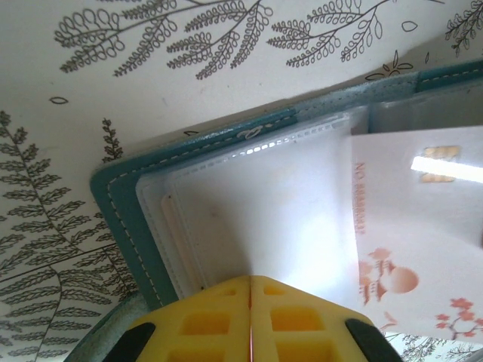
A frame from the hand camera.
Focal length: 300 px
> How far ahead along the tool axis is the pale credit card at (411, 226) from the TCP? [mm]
About 10mm
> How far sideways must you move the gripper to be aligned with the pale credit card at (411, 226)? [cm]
Right 5.3cm
